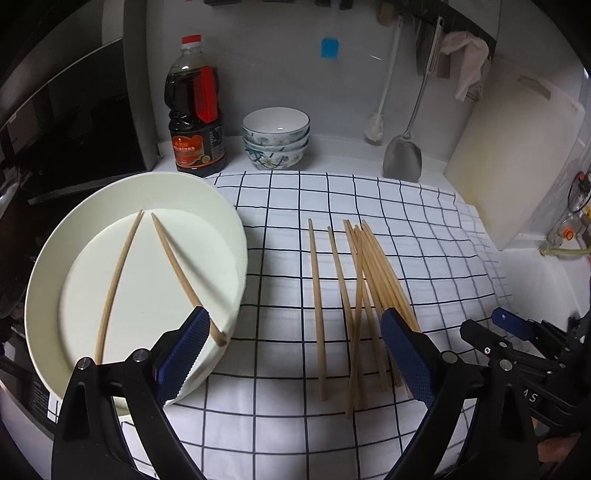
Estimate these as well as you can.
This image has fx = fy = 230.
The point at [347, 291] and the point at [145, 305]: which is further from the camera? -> point at [347, 291]
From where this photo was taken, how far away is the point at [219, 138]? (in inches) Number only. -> 13.8
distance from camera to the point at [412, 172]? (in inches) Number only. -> 15.7
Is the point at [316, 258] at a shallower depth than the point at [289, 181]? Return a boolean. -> true
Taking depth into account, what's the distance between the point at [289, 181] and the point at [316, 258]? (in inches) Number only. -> 5.8
